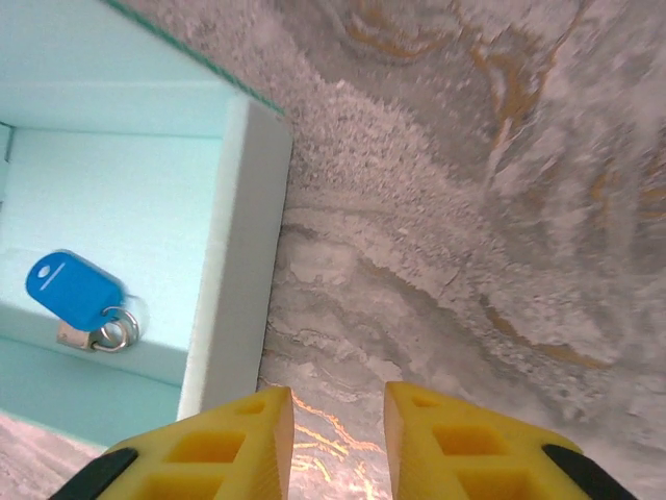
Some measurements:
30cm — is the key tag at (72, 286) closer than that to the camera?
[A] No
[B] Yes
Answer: B
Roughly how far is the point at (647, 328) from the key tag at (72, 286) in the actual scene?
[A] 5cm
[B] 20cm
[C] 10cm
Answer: B
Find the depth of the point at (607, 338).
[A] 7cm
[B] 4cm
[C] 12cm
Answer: C
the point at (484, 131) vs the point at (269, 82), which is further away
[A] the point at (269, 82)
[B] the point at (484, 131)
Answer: A
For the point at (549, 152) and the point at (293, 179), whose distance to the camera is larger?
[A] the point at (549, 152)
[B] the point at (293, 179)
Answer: B
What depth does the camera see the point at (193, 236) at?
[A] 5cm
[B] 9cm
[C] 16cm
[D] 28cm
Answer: C
